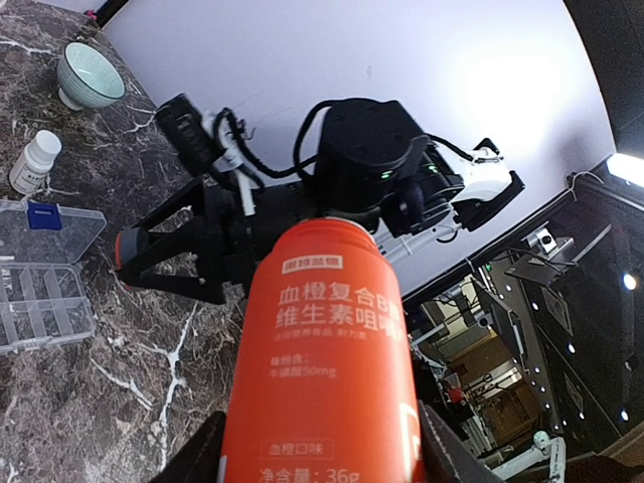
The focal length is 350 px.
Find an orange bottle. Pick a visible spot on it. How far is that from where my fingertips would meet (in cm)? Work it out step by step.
Where the fingertips would meet: pixel (321, 426), depth ≈ 9.2 cm
Orange bottle: pixel (323, 412), depth ≈ 6.6 cm
Forward = object depth - fingertip depth = 6.6 - 9.2 = -2.6 cm
Right of the fingertips ≈ 0.0 cm
Down from the fingertips ≈ -1.9 cm
Straight-line distance = sqrt(forward^2 + right^2 + down^2) = sqrt((-2.6)^2 + 0.0^2 + (-1.9)^2) = 3.2 cm
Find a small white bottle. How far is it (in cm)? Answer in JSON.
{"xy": [34, 163], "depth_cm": 22.8}
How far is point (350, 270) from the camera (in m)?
0.10
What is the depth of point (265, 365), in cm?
7.8
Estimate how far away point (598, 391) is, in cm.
342.5
